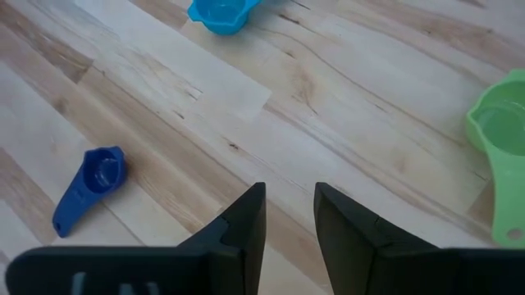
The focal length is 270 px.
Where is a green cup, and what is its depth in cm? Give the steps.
Pixel: (496, 115)
Edges: (495, 84), (495, 241)
Size in the image = 241 - 84 = 157 px
True size ~ 12.6 cm
Depth = focal length * true size / size in the image = 270 * 12.6 / 157 = 21.7 cm
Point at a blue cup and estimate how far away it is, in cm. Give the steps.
Pixel: (221, 13)
Edges: (189, 17), (247, 17)
Size in the image = 247 - 189 = 58 px
True size ~ 6.3 cm
Depth = focal length * true size / size in the image = 270 * 6.3 / 58 = 29.3 cm
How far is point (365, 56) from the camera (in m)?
0.27
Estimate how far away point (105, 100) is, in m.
0.34
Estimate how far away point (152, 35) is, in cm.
33.7
